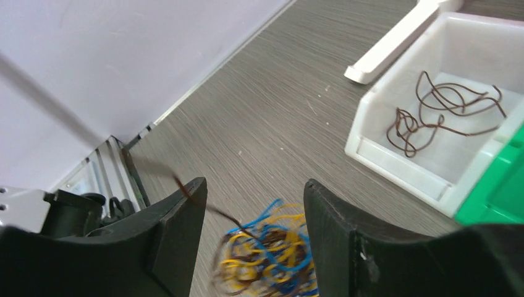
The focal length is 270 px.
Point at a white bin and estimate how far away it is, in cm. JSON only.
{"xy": [468, 49], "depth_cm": 29.0}
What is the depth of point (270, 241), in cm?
32.3
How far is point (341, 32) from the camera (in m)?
0.461
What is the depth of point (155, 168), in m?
0.489
